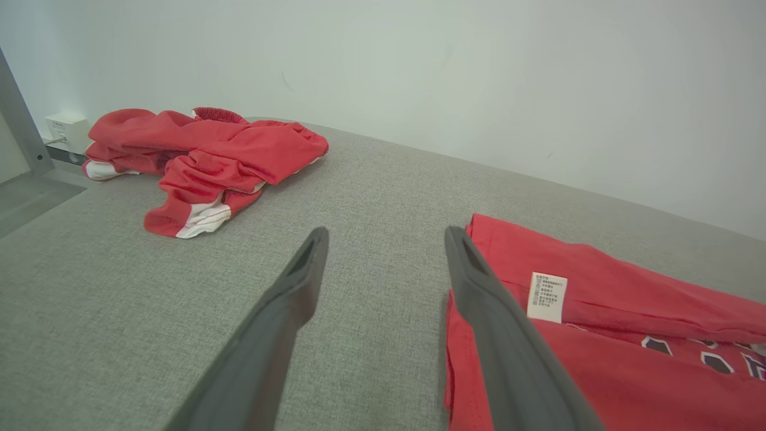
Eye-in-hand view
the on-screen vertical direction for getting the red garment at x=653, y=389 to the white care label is up
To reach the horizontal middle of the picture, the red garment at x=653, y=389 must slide left.
